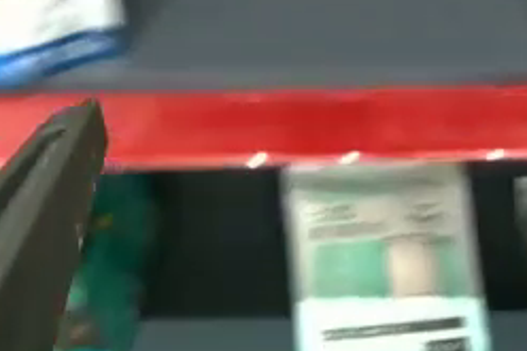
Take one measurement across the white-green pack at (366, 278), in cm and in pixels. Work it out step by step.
Actual size ≈ 16.7 cm
Edges: (293, 284), (477, 269)
Size in the image = √((477 − 293)² + (284 − 269)²) = 185 px
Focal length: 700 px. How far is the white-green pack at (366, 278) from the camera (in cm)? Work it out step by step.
Distance = focal length × actual size ÷ size in the image = 700 × 16.7 ÷ 185 = 63.2 cm
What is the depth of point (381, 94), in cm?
34.7
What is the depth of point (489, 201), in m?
0.767
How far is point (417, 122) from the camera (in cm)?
35.3
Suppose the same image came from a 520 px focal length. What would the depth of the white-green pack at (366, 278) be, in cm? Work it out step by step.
Distance = focal length × actual size ÷ size in the image = 520 × 16.7 ÷ 185 = 46.9 cm
